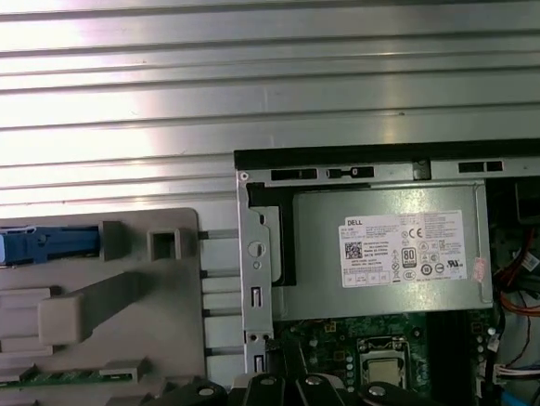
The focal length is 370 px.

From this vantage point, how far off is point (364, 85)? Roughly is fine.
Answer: Looks like 39 centimetres.
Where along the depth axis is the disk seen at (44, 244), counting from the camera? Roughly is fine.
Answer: I'd say 24 centimetres.
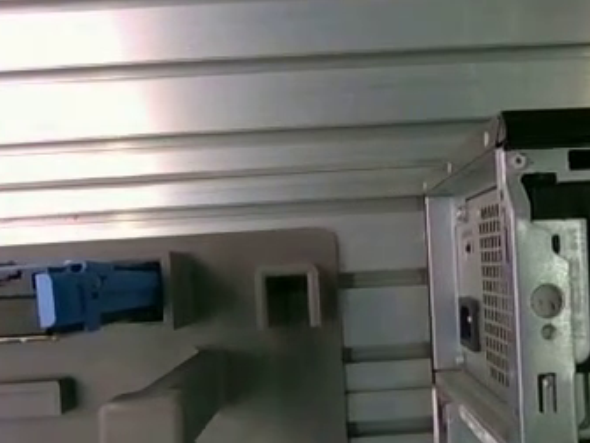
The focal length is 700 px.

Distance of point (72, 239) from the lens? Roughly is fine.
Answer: It's 38 centimetres away.
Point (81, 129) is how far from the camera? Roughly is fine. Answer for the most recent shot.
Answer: I'd say 38 centimetres.
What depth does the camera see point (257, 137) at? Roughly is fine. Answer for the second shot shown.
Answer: Point (257, 137) sits about 38 centimetres away.
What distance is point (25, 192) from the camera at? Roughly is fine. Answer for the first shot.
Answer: Close to 37 centimetres.
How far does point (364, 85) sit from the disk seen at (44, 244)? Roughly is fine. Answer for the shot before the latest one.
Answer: Roughly 33 centimetres.
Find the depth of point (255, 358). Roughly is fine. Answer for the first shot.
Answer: Roughly 20 centimetres from the viewpoint.
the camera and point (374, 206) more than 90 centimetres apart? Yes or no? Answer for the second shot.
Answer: No.
